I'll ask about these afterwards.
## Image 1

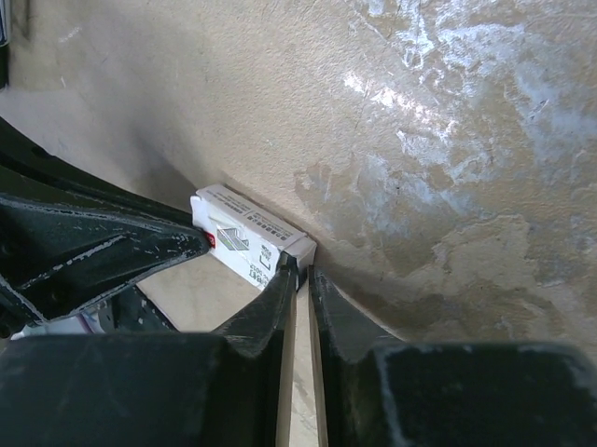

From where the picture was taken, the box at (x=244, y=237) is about 15.5 cm away.
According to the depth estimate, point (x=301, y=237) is 15.1 cm from the camera.
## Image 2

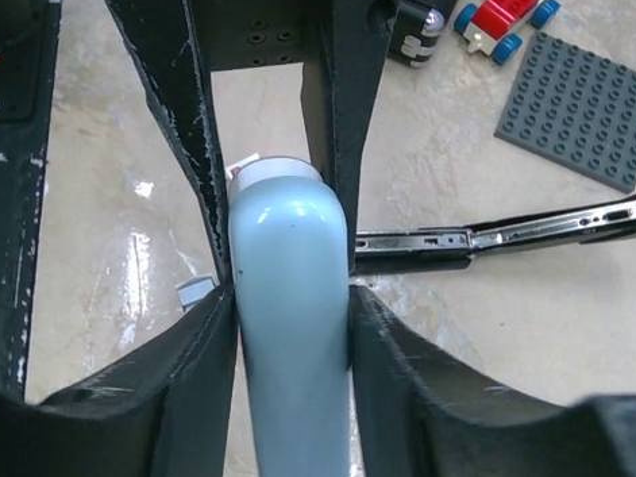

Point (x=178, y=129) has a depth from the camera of 13.6 cm.
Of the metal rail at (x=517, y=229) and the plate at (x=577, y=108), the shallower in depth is the metal rail.
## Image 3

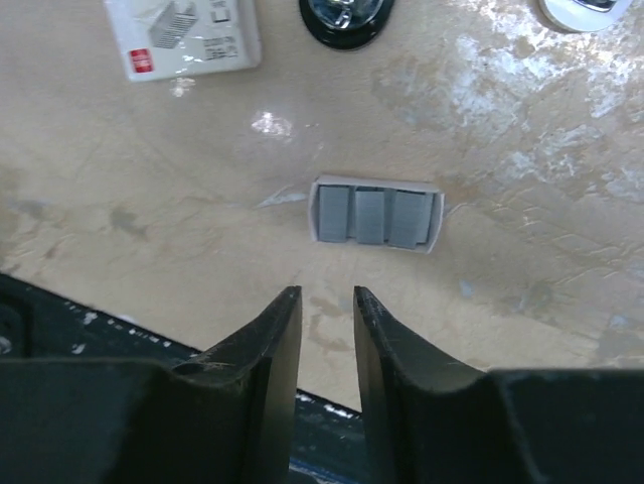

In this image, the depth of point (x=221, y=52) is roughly 15.3 cm.
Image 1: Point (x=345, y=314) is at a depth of 9.3 cm.
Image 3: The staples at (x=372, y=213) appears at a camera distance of 17.7 cm.
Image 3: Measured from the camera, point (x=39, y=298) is 24.9 cm away.
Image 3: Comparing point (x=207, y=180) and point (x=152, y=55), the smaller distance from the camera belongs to point (x=152, y=55).
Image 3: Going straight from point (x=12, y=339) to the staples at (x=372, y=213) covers 25.2 cm.
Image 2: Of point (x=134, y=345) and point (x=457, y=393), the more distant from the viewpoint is point (x=134, y=345).
